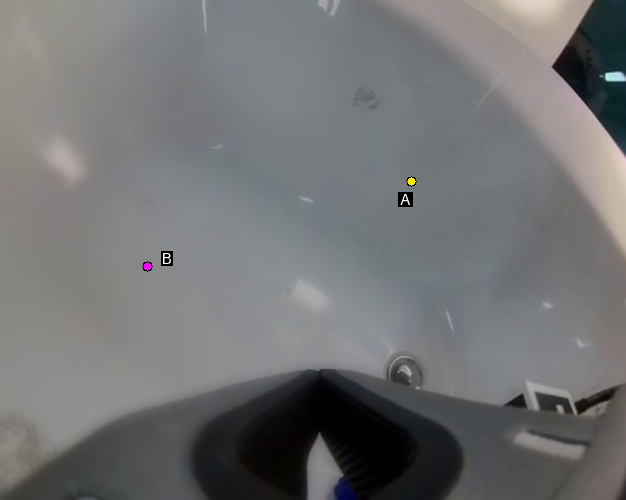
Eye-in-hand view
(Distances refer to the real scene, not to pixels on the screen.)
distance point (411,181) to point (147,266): 0.440m.
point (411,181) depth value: 0.332m.
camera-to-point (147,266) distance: 0.303m.
